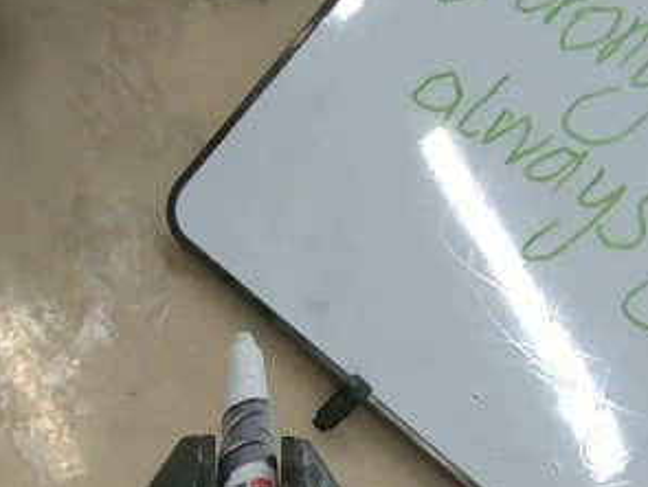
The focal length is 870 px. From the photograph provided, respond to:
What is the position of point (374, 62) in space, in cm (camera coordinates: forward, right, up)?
(48.7, 2.6, 9.7)

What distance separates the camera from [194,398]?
17.88 inches

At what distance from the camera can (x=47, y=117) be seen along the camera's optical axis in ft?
1.74

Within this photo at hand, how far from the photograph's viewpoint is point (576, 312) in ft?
1.48

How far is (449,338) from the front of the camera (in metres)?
0.46

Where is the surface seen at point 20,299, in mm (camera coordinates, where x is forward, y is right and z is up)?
(456, -164, -30)

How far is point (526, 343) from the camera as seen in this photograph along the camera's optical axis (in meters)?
0.45

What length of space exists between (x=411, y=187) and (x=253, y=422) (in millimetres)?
335

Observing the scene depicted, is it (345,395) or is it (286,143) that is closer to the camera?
(345,395)

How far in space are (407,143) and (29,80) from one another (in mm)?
242

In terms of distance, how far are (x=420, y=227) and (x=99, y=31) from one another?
264 mm

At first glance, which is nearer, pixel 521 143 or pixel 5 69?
pixel 521 143

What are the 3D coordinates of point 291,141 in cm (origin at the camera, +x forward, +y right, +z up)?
(48.4, -1.9, 5.5)

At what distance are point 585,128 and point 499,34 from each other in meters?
0.07

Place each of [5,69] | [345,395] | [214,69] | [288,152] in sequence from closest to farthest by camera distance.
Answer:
[345,395] → [288,152] → [5,69] → [214,69]

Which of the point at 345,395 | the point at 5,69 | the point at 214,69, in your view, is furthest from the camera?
the point at 214,69

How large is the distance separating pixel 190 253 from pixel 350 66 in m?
0.14

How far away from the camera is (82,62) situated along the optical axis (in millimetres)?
562

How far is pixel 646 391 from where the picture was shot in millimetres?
442

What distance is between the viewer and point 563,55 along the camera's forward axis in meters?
0.48

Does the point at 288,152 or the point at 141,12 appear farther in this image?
the point at 141,12

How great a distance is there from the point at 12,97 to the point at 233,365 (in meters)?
0.41

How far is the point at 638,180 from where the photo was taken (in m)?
0.46
